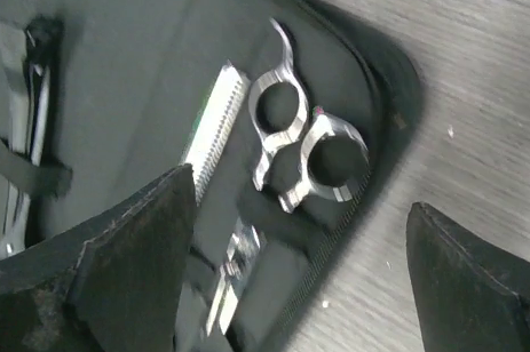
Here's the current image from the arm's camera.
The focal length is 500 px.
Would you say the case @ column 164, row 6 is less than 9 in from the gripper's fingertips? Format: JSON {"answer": true}
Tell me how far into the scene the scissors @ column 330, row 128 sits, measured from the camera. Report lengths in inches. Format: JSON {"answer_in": 7.5}
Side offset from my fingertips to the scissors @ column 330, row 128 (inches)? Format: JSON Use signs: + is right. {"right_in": 0.5}
